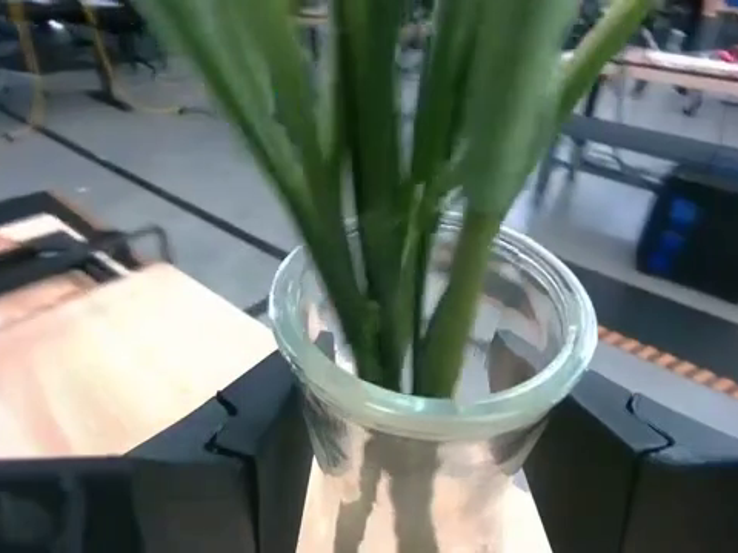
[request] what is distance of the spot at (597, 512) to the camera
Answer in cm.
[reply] Depth: 6.8 cm.
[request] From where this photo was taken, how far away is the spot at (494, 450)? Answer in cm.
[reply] Maybe 7.3 cm.
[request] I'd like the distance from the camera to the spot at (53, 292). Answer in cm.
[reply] About 62.1 cm from the camera.
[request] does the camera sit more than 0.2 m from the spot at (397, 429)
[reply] No.
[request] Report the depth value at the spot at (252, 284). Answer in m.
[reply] Estimated at 2.006 m.
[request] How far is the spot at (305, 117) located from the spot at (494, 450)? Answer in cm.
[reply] Around 5.3 cm, point to point.
